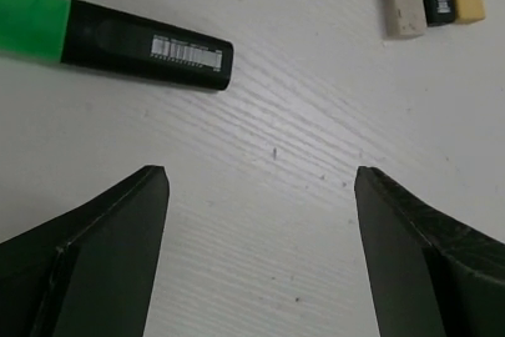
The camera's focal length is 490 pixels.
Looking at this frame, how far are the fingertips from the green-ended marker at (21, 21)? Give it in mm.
114 mm.
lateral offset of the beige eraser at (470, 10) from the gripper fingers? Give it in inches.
Right 4.8 in.
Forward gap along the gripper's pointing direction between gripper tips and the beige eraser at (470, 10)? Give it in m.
0.157 m.
